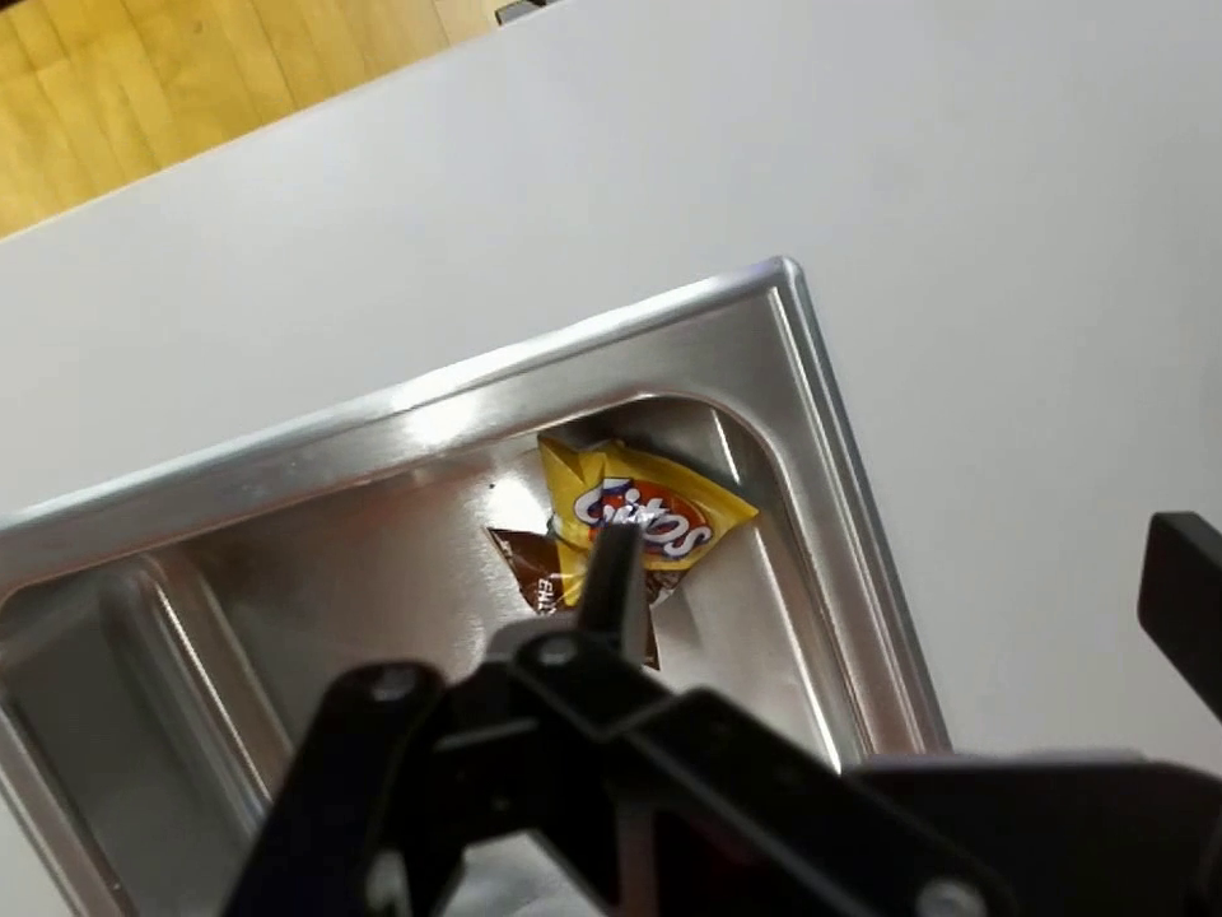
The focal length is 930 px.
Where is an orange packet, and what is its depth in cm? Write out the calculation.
Location: (679, 489)
Edges: (549, 523), (756, 508)
Span in the image = √((756 - 549)² + (523 - 508)²) = 208 px
Physical span ≈ 10.5 cm
Distance = focal length × physical span / span in the image = 930 × 10.5 / 208 = 46.9 cm
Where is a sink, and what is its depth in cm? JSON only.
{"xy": [489, 369], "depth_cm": 38.0}
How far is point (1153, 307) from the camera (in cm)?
33.5
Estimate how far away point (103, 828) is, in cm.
50.3
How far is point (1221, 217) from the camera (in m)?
0.322
